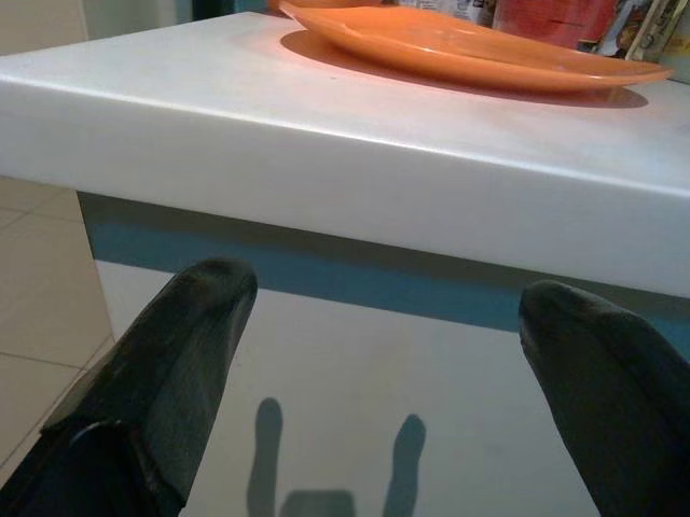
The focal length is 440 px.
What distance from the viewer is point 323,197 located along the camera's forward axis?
0.453 ft

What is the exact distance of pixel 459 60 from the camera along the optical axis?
200mm

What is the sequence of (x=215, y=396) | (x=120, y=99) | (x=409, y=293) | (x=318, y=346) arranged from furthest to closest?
(x=318, y=346), (x=409, y=293), (x=120, y=99), (x=215, y=396)

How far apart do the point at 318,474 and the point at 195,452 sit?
0.218 metres

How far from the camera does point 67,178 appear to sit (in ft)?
0.468

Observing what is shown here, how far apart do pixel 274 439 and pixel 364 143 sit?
0.617ft

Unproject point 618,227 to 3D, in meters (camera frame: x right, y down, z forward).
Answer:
(0.081, -0.010, 0.134)

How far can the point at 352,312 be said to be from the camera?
18.6cm

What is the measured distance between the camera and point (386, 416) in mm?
226

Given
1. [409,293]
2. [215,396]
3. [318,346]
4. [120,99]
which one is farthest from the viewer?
[318,346]

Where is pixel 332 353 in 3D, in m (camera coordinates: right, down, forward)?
(-0.008, 0.043, 0.203)

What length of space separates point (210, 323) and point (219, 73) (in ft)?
0.412

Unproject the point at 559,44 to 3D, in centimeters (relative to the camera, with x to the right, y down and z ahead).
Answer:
(19.9, -20.6, 41.9)

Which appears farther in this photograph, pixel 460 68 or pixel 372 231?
pixel 460 68

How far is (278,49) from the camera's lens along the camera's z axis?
9.19 inches

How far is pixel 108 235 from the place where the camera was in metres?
0.175

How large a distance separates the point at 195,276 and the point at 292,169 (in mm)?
59

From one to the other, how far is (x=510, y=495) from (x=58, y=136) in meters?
0.280

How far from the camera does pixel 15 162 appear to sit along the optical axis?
5.53 inches

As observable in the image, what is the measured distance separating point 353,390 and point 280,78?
146 mm

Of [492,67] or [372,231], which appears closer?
[372,231]

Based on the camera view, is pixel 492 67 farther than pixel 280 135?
Yes

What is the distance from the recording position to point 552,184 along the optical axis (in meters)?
0.129
